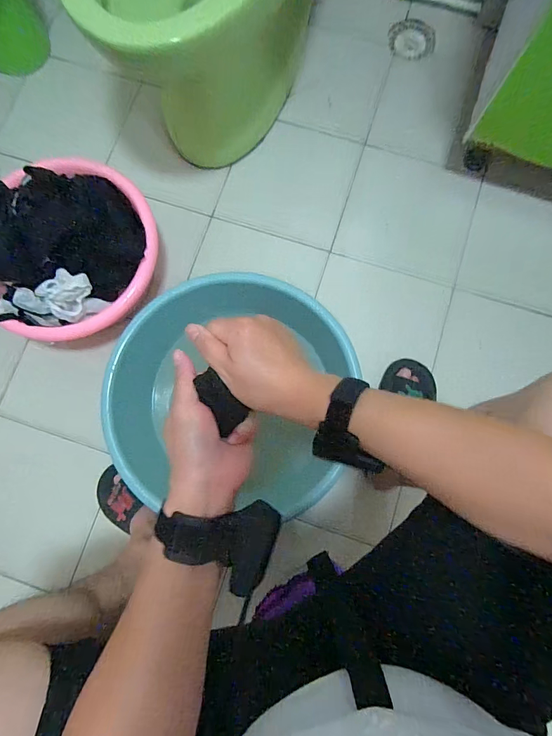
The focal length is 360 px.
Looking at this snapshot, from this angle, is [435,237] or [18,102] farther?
[18,102]

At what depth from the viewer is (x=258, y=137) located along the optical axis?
89.5 cm

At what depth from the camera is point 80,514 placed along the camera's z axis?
0.97 meters

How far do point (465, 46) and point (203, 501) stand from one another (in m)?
1.28

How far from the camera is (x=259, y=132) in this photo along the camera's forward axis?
2.917 feet

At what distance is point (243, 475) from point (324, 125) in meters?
0.93

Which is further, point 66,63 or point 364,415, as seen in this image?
point 66,63

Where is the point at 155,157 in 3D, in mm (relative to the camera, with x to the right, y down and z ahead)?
(-299, -523, 901)

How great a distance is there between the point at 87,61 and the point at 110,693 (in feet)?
4.57

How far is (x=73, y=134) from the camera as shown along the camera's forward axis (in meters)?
1.08

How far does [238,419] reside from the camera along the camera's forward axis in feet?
1.11

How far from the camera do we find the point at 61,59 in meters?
0.98

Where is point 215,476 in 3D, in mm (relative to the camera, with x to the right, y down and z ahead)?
(-51, 91, 303)

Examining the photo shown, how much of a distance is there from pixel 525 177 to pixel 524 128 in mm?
107

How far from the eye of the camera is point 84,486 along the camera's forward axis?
968 mm

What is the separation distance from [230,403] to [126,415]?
39.3 cm

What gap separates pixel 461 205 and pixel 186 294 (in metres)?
0.70

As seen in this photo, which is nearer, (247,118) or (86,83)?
(247,118)

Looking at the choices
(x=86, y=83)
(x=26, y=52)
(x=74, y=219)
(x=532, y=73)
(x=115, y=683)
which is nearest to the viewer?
(x=115, y=683)

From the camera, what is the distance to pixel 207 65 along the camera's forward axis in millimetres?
745

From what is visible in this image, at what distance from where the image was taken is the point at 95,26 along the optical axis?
21.14 inches

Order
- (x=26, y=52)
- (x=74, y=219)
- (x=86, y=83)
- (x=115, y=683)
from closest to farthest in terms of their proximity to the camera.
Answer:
(x=115, y=683) < (x=74, y=219) < (x=26, y=52) < (x=86, y=83)

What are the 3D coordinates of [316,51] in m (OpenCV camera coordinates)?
(0.104, -0.821, 0.939)
